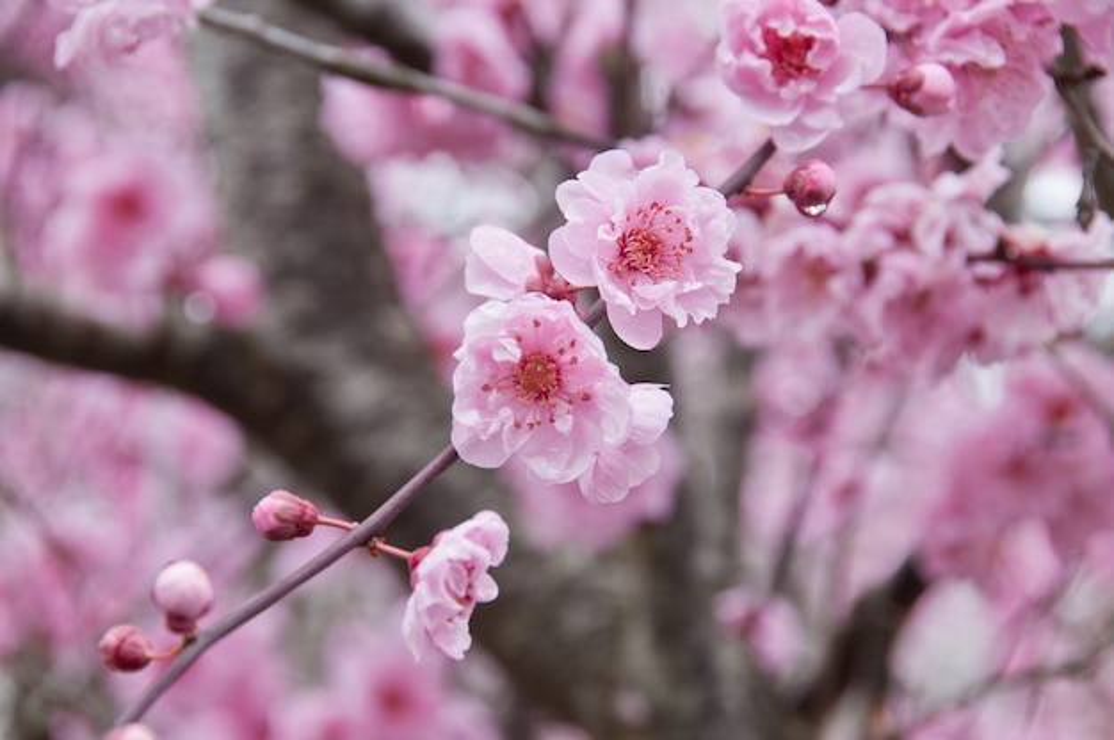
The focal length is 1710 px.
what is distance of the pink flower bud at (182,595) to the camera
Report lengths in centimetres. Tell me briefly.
Looking through the camera, the pink flower bud at (182,595) is about 28.7 cm away.

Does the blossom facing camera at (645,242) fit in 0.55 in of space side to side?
no

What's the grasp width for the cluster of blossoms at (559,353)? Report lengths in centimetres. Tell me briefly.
To grasp the cluster of blossoms at (559,353), the gripper must open about 3.7 cm.

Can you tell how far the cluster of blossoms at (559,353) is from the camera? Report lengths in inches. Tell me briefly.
Measured from the camera, the cluster of blossoms at (559,353) is 10.2 in away.

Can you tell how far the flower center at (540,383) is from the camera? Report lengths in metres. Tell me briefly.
The estimated depth of the flower center at (540,383) from the camera is 0.260 m.

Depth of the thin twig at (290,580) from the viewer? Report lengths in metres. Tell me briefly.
Seen from the camera, the thin twig at (290,580) lies at a depth of 0.263 m.

